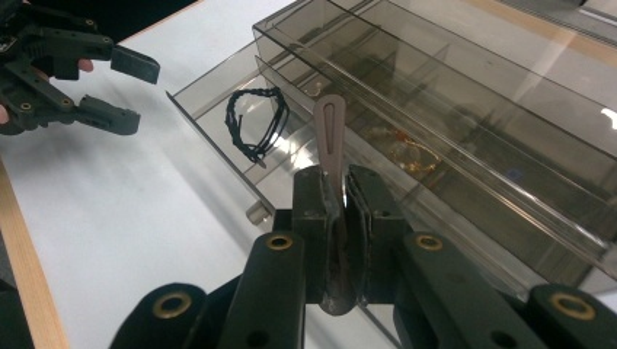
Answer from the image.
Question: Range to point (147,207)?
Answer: approx. 273 mm

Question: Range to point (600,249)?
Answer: approx. 123 mm

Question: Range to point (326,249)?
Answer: approx. 79 mm

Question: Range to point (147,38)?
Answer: approx. 394 mm

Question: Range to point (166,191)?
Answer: approx. 279 mm

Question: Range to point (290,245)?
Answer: approx. 72 mm

